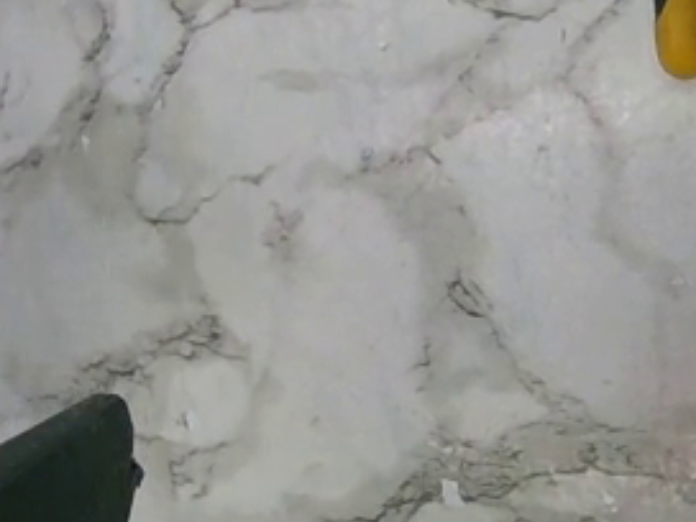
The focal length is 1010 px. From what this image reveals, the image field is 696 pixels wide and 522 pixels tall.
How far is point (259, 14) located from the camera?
0.28m

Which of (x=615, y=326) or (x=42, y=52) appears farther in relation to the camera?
(x=42, y=52)

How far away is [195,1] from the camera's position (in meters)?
0.30

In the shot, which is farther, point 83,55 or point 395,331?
point 83,55

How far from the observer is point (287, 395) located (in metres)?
0.29

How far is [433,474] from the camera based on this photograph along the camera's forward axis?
0.843ft

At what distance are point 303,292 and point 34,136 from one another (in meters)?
0.12

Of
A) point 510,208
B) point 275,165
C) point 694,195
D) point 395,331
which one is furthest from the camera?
point 275,165

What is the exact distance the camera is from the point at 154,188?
31.4cm

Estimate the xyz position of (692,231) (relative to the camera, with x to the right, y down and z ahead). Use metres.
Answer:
(0.074, -0.006, 0.210)

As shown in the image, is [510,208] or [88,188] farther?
[88,188]

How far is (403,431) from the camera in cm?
26.2

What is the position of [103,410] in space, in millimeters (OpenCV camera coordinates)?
(-33, 21, 142)

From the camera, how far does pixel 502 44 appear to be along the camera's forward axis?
23.7 cm

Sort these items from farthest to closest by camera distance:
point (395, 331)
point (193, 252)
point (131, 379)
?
point (131, 379)
point (193, 252)
point (395, 331)

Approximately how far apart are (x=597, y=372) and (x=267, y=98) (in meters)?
0.12

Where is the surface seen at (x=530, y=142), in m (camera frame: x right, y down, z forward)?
(0.043, -0.028, 0.233)

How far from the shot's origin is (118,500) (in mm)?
145

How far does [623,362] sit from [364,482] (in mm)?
84

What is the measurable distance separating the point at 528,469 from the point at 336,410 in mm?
60

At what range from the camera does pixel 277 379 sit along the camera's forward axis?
11.34 inches

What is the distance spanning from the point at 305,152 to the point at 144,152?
64 mm

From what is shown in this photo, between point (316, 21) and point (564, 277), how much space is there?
0.10 meters
